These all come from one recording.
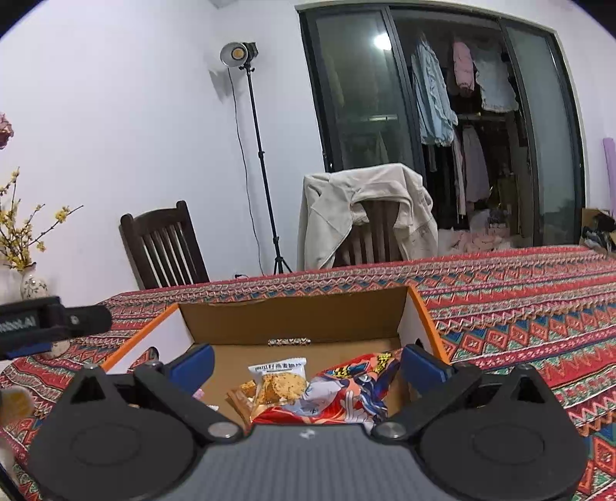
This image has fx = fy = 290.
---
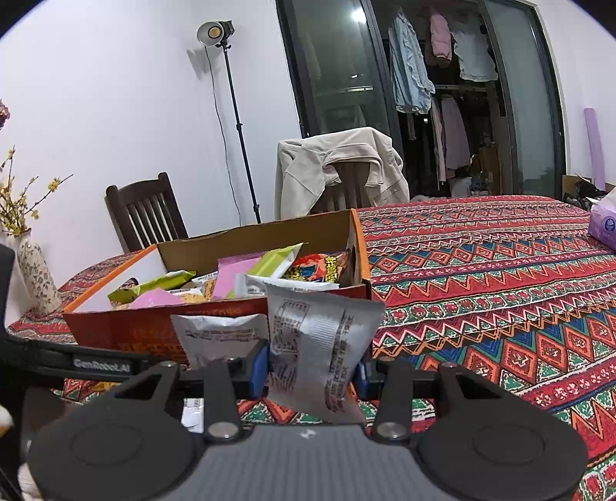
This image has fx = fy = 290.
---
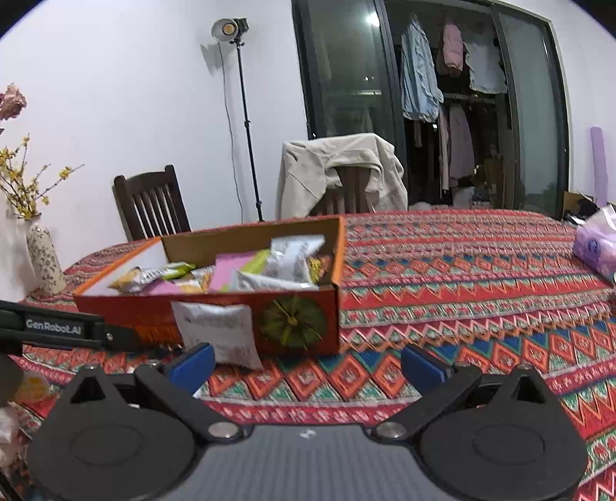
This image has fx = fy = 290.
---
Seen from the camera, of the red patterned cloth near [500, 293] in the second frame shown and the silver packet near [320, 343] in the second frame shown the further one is the red patterned cloth.
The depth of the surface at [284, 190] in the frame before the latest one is 115.2 centimeters.
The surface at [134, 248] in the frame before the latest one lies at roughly 86.9 centimeters from the camera.
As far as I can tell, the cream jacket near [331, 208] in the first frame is 110.8 centimeters from the camera.
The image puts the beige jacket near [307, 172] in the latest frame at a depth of 116.2 centimeters.
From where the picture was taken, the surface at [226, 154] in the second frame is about 168.9 centimeters away.
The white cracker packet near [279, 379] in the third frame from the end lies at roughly 26.0 centimeters from the camera.
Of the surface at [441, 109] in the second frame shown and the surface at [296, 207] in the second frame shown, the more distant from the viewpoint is the surface at [441, 109] in the second frame shown.
